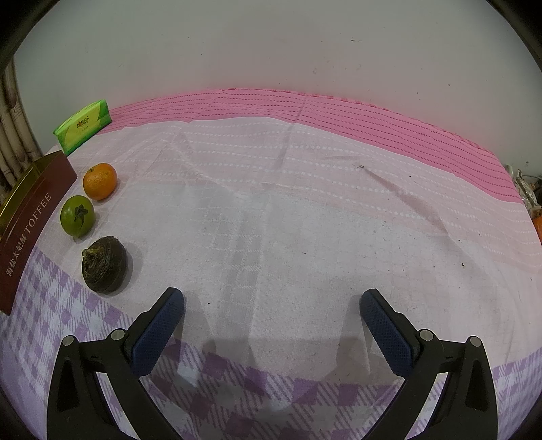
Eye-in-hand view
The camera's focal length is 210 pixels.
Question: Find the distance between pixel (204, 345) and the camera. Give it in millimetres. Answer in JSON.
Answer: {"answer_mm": 96}

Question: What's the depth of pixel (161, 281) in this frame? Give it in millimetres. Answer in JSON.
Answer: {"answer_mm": 117}

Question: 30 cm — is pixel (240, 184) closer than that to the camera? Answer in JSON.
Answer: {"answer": true}

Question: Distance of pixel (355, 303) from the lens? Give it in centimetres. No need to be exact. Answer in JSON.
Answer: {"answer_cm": 11}

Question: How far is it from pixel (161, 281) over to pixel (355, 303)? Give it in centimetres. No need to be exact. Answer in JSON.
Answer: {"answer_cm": 12}

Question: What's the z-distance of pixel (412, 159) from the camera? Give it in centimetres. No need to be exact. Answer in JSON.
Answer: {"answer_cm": 20}

